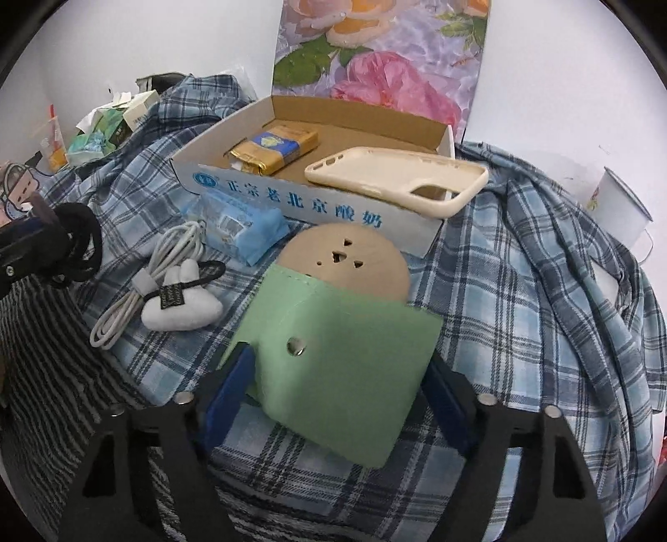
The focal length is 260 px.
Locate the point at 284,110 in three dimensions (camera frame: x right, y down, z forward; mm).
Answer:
(-65, -226, 288)

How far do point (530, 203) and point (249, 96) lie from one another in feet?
1.623

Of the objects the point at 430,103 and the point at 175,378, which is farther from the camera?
the point at 430,103

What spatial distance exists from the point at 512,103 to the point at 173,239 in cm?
43.8

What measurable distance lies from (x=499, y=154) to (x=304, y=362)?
0.326m

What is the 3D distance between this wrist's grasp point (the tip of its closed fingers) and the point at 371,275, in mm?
45

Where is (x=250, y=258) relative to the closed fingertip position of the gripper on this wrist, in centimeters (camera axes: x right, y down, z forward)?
(-5.3, -4.9, 2.7)

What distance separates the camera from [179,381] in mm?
117

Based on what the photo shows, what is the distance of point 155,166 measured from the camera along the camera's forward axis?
245 millimetres

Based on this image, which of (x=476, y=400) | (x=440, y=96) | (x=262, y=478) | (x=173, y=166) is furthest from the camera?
(x=440, y=96)

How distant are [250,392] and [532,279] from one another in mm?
213

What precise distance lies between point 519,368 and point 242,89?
0.571 meters

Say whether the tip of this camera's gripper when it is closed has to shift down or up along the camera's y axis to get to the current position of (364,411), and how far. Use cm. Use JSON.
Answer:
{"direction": "down", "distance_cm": 1.8}

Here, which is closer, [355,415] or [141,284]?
[355,415]

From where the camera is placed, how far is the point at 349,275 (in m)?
0.143

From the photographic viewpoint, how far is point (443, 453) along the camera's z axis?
0.316 ft

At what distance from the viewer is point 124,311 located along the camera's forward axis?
0.122 meters

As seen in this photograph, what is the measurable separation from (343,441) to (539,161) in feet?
1.454

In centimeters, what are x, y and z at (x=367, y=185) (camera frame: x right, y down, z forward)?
(2.2, -6.0, 15.7)

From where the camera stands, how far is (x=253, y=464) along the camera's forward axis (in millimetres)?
94

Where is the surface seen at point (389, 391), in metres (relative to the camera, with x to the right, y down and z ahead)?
(0.023, 0.046, 0.095)

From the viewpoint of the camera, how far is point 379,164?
0.657 ft

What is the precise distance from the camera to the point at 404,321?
0.337 ft

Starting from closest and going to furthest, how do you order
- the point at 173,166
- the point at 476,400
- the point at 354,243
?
the point at 476,400 < the point at 354,243 < the point at 173,166

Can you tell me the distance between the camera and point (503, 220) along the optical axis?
194mm

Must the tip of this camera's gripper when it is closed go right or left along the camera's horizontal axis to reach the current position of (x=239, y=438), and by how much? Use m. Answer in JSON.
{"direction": "left", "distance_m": 0.047}

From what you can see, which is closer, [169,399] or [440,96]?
[169,399]
